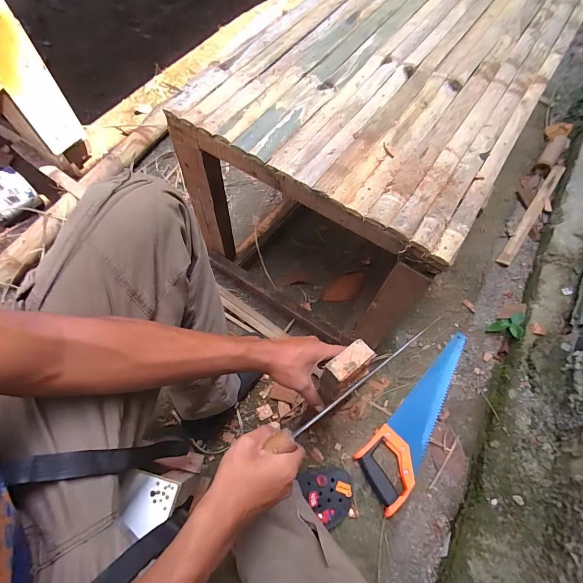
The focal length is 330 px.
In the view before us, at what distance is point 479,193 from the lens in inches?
17.99

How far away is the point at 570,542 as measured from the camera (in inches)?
20.66

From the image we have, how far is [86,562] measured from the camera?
309 millimetres

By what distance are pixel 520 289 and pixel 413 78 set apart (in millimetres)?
649

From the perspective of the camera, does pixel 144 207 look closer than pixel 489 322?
Yes

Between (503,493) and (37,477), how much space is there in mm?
744

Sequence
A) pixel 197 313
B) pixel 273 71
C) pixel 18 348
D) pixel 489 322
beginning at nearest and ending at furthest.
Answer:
pixel 18 348, pixel 197 313, pixel 273 71, pixel 489 322

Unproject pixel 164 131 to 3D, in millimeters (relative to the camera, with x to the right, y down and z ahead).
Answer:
(-394, -497, 1031)

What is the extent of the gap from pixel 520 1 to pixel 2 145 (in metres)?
1.407

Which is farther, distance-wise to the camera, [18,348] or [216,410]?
[216,410]

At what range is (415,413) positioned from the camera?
0.739 m

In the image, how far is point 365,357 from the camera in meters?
0.399

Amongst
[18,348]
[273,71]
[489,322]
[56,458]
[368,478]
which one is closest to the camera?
[18,348]

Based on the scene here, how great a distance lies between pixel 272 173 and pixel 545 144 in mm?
1195

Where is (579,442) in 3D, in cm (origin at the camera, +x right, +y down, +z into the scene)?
(52.6, 27.5, 60.7)

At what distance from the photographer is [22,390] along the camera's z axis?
0.925ft

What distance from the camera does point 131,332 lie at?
33.8cm

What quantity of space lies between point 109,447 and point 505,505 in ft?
2.257

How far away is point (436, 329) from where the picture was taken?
2.746ft

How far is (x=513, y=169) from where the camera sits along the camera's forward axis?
1093 millimetres

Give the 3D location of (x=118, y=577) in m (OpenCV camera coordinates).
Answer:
(-0.163, 0.270, 0.315)

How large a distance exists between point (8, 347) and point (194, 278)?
221mm

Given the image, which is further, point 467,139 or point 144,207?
point 467,139
